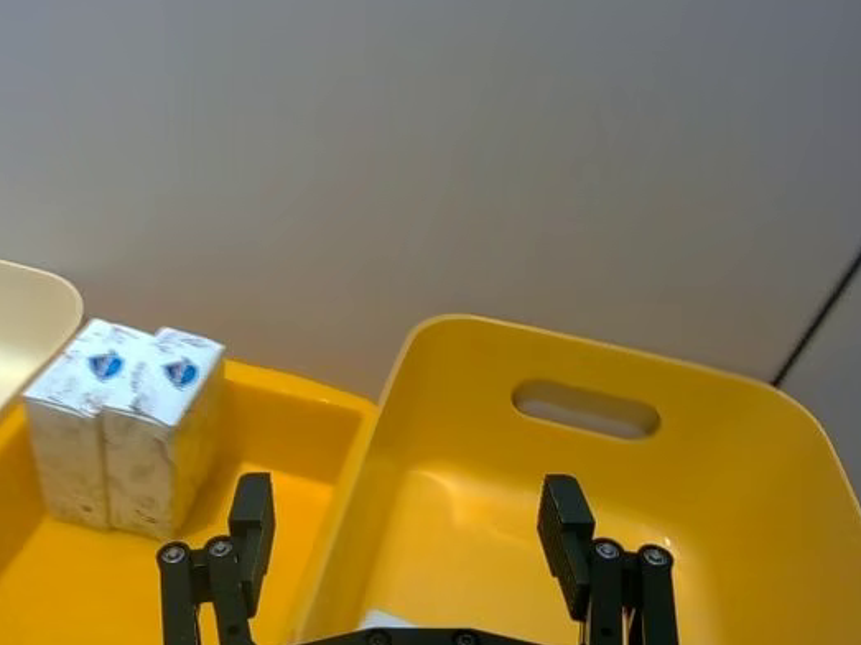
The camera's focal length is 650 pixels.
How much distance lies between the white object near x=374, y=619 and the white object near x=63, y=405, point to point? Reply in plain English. Straight-line distance, the white object near x=374, y=619 to the white object near x=63, y=405: 186 mm.
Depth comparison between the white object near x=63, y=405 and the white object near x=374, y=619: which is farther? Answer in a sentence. Ranking the white object near x=63, y=405 and the white object near x=374, y=619 by depth, the farther comes out as the white object near x=374, y=619.
